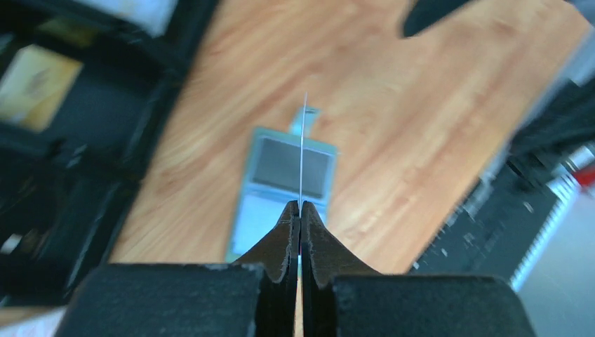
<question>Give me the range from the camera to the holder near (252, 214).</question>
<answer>13.2 inches</answer>
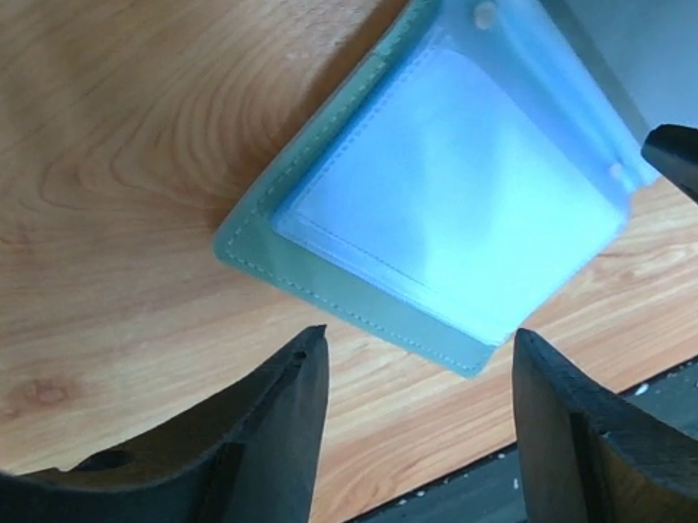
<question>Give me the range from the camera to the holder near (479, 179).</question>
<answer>6.1 inches</answer>
